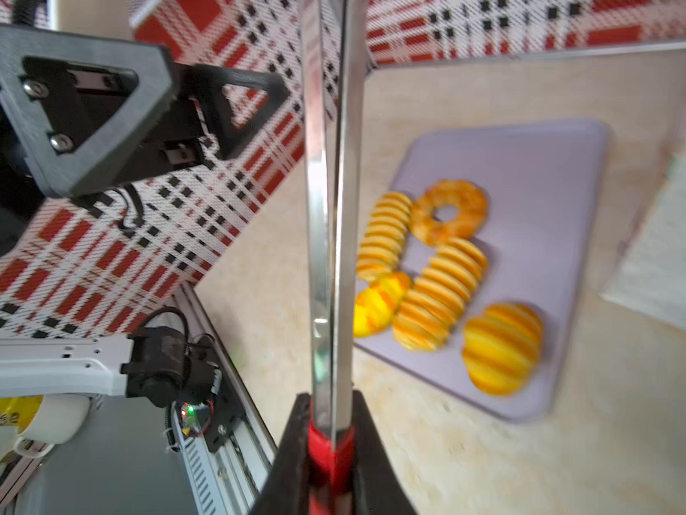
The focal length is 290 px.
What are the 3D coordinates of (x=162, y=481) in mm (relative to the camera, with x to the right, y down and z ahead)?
(-283, 326, 441)

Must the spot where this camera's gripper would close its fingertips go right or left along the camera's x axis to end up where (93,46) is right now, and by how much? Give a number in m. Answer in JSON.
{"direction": "left", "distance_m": 0.097}

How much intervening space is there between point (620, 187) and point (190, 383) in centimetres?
60.9

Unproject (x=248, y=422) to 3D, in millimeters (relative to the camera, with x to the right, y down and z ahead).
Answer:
(-141, 230, 427)

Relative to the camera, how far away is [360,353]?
393 millimetres

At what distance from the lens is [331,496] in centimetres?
6.4

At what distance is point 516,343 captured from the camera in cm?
27.8

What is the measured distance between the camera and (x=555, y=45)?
526mm

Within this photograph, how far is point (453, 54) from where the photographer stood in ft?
2.133

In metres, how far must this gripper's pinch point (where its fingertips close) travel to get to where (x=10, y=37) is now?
0.184

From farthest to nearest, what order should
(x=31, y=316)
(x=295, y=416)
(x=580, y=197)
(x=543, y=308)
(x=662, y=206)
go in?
(x=31, y=316)
(x=580, y=197)
(x=543, y=308)
(x=662, y=206)
(x=295, y=416)

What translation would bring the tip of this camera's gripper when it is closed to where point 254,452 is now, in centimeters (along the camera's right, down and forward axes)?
(-11.7, 20.1, 29.9)

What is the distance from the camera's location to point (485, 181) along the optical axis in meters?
0.429

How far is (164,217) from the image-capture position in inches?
24.75

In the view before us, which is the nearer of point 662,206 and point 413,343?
point 662,206

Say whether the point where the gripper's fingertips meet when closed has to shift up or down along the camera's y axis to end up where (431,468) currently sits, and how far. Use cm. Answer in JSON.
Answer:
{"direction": "down", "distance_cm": 15.0}

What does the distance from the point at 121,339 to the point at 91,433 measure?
0.388m

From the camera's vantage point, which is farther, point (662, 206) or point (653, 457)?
point (653, 457)

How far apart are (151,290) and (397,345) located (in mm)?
607

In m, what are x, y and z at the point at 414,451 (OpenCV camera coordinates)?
(0.075, 0.191, 0.312)

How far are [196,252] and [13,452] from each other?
539mm

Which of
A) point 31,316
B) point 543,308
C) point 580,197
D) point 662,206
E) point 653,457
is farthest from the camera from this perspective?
point 31,316

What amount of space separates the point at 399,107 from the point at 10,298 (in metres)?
0.847

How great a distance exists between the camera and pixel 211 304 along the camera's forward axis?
0.607 meters

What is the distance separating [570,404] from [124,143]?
1.253 ft

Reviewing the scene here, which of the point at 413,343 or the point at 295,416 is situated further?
the point at 413,343

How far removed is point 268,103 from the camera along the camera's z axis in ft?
0.667
